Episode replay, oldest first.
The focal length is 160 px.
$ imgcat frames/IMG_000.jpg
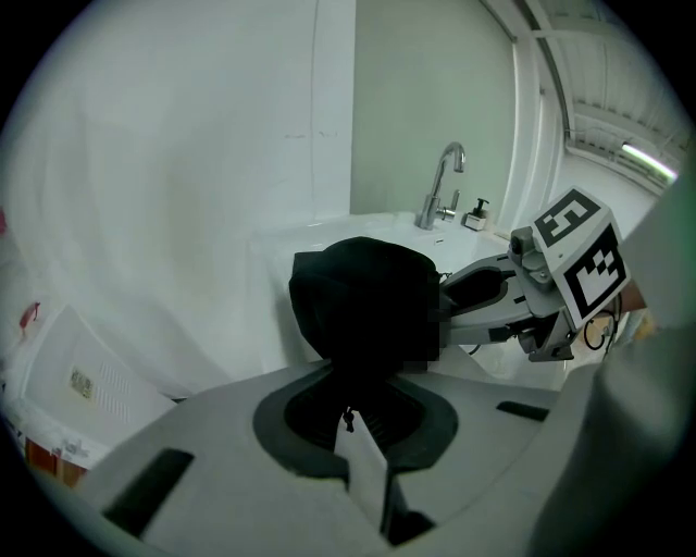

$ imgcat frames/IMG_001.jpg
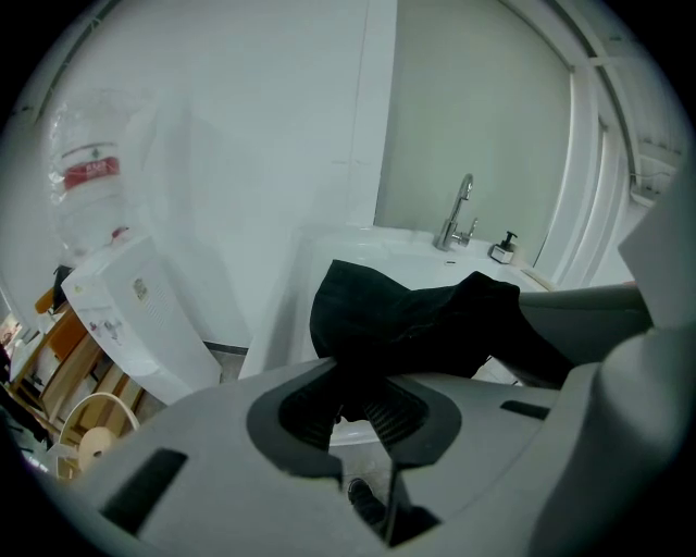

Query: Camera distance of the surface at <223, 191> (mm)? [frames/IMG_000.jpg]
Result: 264 millimeters
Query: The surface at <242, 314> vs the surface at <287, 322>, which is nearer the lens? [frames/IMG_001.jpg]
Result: The surface at <287, 322>
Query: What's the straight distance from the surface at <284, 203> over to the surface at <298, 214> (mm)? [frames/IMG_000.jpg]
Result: 42 millimeters
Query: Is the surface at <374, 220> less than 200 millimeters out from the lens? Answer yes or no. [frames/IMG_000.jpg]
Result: No
